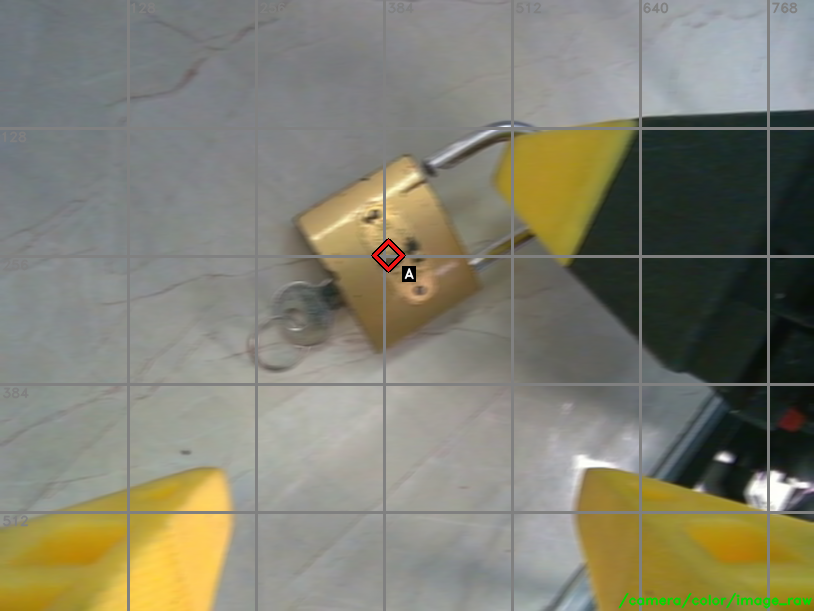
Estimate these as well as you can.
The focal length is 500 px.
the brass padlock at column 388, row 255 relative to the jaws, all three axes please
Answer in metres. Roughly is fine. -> 0.00 left, then 0.02 up, then 0.07 forward
